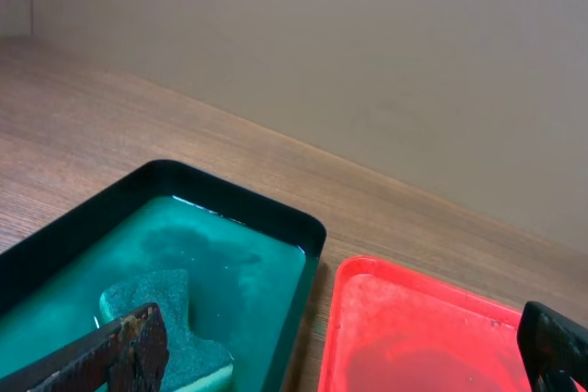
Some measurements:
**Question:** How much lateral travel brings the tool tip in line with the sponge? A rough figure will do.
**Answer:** Something like 8 cm left.

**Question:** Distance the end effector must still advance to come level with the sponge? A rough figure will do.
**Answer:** About 7 cm.

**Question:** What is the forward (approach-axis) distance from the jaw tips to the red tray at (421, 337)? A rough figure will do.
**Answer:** 17 cm more.

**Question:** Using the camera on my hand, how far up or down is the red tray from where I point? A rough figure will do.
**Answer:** Nudge it 19 cm down.

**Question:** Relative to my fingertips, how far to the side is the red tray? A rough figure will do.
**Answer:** My estimate is 7 cm right.

